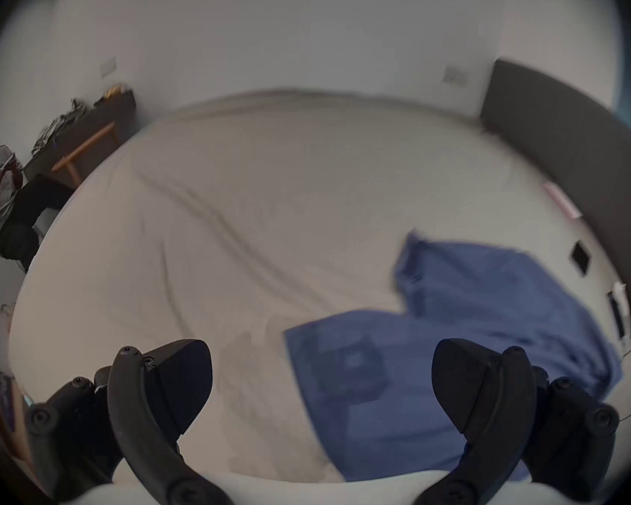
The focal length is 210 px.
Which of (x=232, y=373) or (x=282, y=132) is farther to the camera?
(x=282, y=132)

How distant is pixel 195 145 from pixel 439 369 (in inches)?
22.35

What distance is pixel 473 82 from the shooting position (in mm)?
613

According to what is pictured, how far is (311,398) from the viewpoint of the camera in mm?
151

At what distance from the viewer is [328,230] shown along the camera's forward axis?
10.02 inches

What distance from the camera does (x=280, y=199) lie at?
0.946ft

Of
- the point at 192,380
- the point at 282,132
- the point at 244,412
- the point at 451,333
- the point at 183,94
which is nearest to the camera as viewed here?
the point at 192,380

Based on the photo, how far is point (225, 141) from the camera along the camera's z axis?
1.349ft

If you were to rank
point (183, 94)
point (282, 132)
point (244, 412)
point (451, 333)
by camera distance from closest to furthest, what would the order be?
point (244, 412) → point (451, 333) → point (282, 132) → point (183, 94)

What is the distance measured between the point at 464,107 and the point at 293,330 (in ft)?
3.700

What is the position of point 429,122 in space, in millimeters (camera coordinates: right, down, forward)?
(342, -388, 496)

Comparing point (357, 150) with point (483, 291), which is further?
point (357, 150)

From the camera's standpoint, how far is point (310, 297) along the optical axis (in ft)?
0.674

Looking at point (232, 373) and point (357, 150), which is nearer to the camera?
point (232, 373)

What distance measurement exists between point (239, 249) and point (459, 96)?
111.3cm

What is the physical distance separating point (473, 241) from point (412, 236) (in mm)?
97

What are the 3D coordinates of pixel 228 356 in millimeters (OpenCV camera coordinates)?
(-80, 96, 171)

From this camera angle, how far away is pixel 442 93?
2.149 feet

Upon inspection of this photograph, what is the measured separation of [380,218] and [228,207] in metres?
0.209

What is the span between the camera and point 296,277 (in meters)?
0.218

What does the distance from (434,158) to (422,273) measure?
0.958ft

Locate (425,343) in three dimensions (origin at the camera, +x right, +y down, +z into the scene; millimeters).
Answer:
(103, 88, 173)

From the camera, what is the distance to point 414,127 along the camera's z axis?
0.461 metres
